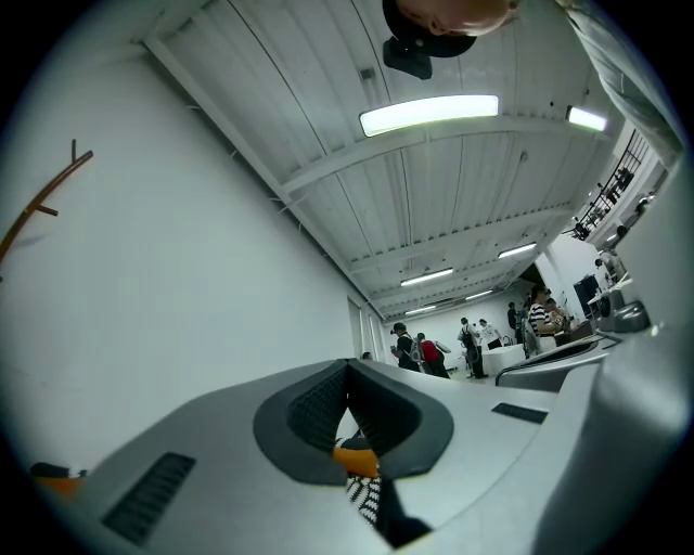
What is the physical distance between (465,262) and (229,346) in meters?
4.750

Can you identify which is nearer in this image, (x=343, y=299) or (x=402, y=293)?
(x=343, y=299)

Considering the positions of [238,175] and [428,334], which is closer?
[238,175]

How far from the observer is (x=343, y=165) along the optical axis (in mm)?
1338

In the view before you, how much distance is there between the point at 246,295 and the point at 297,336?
0.631 metres

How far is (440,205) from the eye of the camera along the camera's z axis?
2.063 m

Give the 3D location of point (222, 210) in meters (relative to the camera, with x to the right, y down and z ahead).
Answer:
(-0.882, -0.481, 0.961)

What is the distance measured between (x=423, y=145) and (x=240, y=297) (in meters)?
2.152

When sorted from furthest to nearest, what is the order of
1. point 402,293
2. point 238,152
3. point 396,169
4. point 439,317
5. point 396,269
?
point 439,317 > point 402,293 > point 396,269 > point 396,169 > point 238,152

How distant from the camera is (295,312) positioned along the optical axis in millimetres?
1506

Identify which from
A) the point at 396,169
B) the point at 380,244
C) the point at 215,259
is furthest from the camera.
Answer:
the point at 380,244

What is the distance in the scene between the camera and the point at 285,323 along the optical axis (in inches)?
52.41

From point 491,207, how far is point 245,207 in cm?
345.7

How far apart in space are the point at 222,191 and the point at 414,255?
2767 mm

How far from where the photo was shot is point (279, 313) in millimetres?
1291

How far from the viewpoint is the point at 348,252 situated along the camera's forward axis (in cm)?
282.2

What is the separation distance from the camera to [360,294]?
14.012 ft

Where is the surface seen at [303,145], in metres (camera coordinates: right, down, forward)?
(-0.408, -1.257, 1.279)

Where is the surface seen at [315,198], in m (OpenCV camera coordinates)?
(-0.372, -0.945, 1.826)

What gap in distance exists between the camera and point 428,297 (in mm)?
4833

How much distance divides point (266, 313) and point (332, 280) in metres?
1.587

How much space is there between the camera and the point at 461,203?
2.027 meters

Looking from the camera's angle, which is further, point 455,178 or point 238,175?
point 455,178
